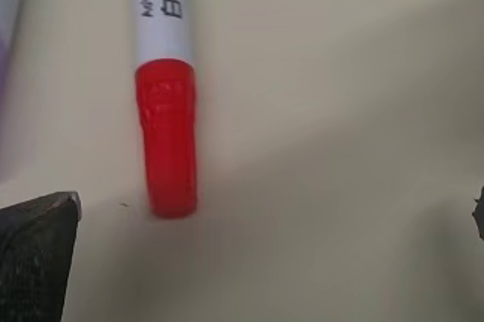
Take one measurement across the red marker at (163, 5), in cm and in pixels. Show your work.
True size: about 1.1 cm
Opposite edges: (133, 7), (184, 5)
Size in pixels = sqrt((184 - 133)^2 + (7 - 5)^2) = 51 px
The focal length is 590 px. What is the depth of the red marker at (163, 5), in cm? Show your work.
Depth = focal length * true size / size in pixels = 590 * 1.1 / 51 = 12.7 cm
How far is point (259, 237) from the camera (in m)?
0.11
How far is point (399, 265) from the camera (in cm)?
10.8
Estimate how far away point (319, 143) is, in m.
0.12
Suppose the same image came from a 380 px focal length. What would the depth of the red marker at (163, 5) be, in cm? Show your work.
Depth = focal length * true size / size in pixels = 380 * 1.1 / 51 = 8.2 cm
